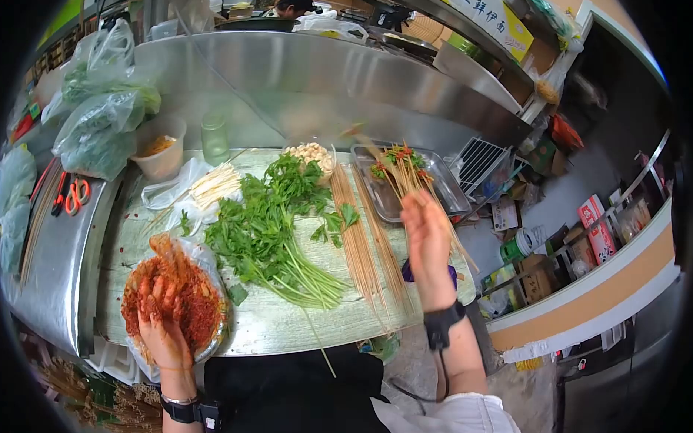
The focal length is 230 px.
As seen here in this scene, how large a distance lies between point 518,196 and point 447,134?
1.343m

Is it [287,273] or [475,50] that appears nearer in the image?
[287,273]

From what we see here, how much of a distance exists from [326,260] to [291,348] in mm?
205

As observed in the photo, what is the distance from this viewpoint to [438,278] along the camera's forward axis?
0.325 metres

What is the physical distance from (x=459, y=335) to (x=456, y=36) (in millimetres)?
1378

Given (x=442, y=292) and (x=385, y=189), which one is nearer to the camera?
(x=442, y=292)

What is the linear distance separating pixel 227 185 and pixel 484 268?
2051mm

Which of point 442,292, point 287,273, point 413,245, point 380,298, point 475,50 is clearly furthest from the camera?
point 475,50

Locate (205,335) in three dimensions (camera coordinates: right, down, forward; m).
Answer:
(-0.250, 0.214, 0.308)

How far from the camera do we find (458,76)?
0.637 metres

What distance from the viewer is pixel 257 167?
57.1 centimetres

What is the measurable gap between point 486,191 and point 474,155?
2.850 feet

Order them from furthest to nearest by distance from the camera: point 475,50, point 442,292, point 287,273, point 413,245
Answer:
point 475,50
point 287,273
point 413,245
point 442,292

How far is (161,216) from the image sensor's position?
16.01 inches

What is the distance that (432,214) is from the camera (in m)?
0.345

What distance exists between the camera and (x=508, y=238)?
192.8cm

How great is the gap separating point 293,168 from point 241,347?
395mm

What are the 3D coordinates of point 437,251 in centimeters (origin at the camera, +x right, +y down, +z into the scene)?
(13.9, 5.5, 32.8)

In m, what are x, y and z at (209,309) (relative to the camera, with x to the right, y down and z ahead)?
(-0.251, 0.173, 0.339)

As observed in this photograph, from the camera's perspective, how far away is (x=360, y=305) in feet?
1.496

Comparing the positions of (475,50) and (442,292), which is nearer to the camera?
(442,292)

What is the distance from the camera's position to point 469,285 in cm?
58.2

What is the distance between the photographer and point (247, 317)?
0.371 m
